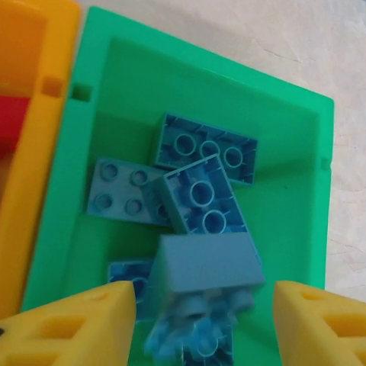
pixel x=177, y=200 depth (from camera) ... 14.9 centimetres
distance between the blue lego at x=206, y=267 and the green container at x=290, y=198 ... 7.5 centimetres
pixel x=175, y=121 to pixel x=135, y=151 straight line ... 3.1 centimetres
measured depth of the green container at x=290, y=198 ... 15.2 centimetres
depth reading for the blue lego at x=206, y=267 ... 9.7 centimetres
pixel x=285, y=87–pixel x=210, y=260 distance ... 9.0 centimetres
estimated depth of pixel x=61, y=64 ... 10.7 centimetres
